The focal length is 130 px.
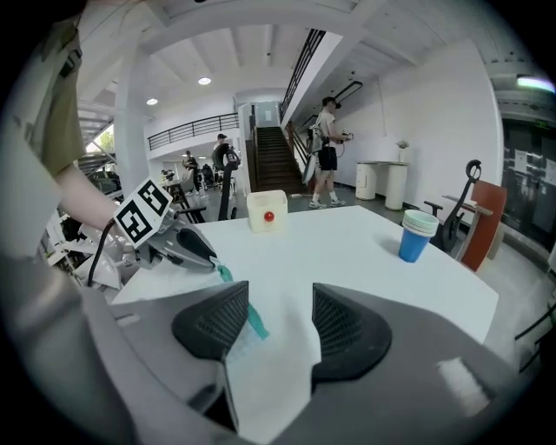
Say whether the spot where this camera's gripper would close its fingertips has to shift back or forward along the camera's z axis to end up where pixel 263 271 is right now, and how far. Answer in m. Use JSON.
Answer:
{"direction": "forward", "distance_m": 0.144}

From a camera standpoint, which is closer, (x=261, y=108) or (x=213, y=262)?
(x=213, y=262)

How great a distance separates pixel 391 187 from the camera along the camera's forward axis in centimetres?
166.9

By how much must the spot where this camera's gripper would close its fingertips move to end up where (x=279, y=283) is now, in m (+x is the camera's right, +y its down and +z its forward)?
(0.003, 0.063, 0.114)

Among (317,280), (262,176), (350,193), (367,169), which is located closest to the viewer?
(317,280)

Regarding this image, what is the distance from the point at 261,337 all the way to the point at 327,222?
390mm

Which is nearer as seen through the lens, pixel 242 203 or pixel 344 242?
pixel 344 242

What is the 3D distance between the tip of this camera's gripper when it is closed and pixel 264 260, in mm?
184

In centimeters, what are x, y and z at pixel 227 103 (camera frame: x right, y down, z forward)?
(-229.7, -490.5, 418.6)

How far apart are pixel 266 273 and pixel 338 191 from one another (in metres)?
3.301

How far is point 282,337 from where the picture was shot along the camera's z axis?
0.436 ft

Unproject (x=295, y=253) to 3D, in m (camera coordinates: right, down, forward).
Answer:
(0.034, 0.080, 0.300)

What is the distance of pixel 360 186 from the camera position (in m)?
2.312

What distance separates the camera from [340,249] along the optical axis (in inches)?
11.69

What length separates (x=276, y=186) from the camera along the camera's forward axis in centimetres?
335.5

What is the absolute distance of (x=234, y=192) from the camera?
11.580 feet

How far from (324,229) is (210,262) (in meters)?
0.324

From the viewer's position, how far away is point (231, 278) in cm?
21.9

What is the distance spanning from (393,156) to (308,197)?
1.877 m

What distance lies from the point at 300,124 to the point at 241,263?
547.7 cm

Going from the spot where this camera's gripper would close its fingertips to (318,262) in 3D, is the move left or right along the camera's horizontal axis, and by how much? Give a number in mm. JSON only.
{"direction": "right", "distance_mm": 86}

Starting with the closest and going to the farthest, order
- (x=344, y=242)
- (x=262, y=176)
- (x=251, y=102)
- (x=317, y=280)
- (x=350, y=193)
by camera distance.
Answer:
(x=317, y=280) → (x=344, y=242) → (x=350, y=193) → (x=262, y=176) → (x=251, y=102)

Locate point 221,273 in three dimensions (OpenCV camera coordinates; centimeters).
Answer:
(-11.3, 10.3, 22.5)

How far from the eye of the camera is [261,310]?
0.563 ft

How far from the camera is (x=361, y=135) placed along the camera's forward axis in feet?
7.797

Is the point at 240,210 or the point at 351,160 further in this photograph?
the point at 351,160

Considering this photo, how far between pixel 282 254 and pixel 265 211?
143 millimetres
